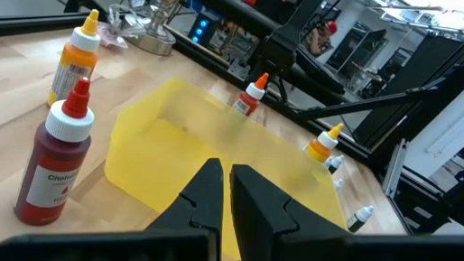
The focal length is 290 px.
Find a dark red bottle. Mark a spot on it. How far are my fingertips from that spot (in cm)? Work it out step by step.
Where the fingertips would meet: at (230, 173), depth ≈ 11.0 cm
Dark red bottle: at (51, 169), depth ≈ 19.6 cm
Ahead = object depth - fingertip depth = 19.6 - 11.0 = 8.6 cm
Right of the fingertips ≈ -11.2 cm
Down from the fingertips ≈ 1.3 cm
Distance = √(ahead² + right² + down²) = √(8.6² + (-11.2)² + 1.3²) = 14.2 cm
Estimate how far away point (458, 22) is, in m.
4.096
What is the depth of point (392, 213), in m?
0.626
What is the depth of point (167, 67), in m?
0.653
